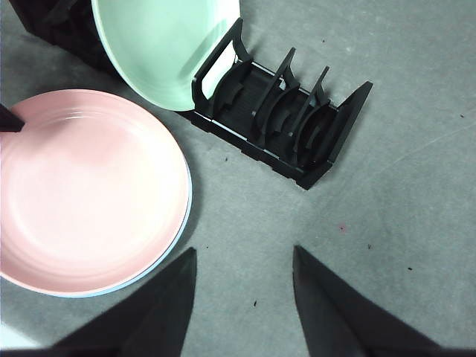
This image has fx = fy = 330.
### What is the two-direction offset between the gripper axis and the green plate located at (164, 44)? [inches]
3.5 inches to the left, 2.9 inches up

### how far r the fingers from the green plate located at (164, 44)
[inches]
12.5 inches

